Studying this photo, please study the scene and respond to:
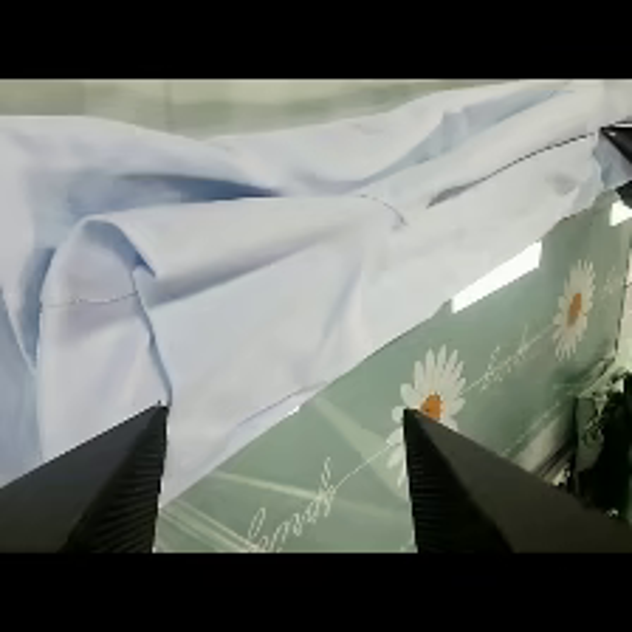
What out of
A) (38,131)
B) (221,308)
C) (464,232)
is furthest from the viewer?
(464,232)

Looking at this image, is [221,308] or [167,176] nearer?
[167,176]

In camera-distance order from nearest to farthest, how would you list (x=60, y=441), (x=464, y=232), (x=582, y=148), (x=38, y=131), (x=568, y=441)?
1. (x=38, y=131)
2. (x=60, y=441)
3. (x=464, y=232)
4. (x=582, y=148)
5. (x=568, y=441)

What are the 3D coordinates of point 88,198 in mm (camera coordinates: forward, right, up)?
(280, -85, 53)

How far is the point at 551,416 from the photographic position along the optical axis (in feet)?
2.566

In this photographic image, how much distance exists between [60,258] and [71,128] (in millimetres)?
52

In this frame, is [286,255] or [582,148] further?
[582,148]

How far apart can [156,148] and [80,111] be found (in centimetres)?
3.6

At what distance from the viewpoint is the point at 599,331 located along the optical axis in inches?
33.49

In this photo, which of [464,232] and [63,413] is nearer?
[63,413]

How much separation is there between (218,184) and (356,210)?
11.0cm

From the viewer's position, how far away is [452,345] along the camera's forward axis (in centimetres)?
55.8

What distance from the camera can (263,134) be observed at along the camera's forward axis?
346 millimetres

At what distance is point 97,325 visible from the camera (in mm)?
296

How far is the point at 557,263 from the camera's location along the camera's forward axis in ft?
2.280

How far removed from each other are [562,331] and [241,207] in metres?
0.529

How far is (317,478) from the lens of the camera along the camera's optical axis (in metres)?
0.449

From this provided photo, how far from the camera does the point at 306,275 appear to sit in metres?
0.391

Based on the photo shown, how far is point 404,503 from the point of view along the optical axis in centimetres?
55.0

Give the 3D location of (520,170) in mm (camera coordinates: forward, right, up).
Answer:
(571, 191, 132)

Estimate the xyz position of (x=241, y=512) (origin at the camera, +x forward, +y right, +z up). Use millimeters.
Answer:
(396, -31, -108)

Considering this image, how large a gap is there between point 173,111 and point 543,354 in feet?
1.772

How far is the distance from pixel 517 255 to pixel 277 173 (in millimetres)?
338
